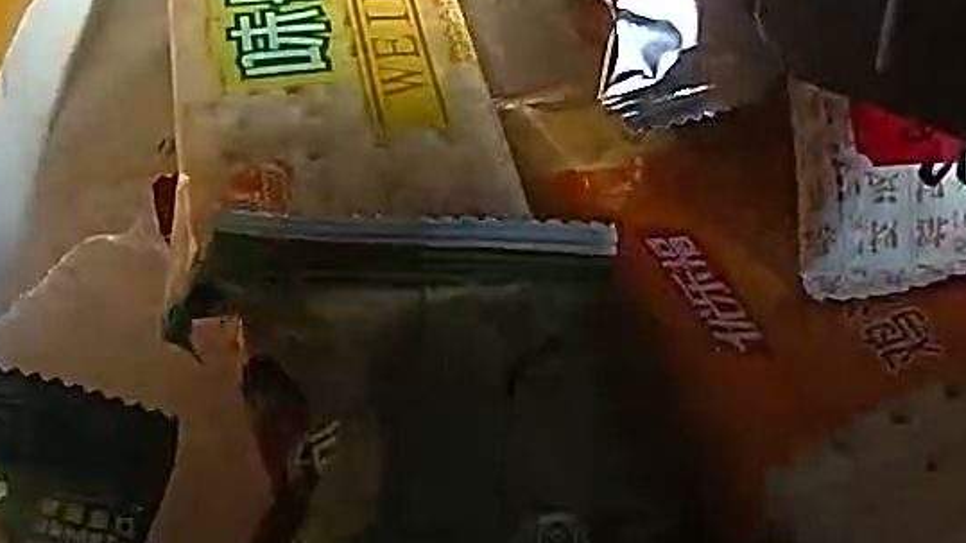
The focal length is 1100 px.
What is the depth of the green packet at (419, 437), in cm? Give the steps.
Real size ≈ 5.1 cm
Edge pixels: (264, 446), (660, 425)
Size in pixels = √((660 − 264)² + (446 − 425)²) = 397 px
Depth = focal length × real size ÷ size in pixels = 1100 × 5.1 ÷ 397 = 14.1 cm
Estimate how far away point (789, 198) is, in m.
0.153
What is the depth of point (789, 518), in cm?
12.0
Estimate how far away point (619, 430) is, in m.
0.138
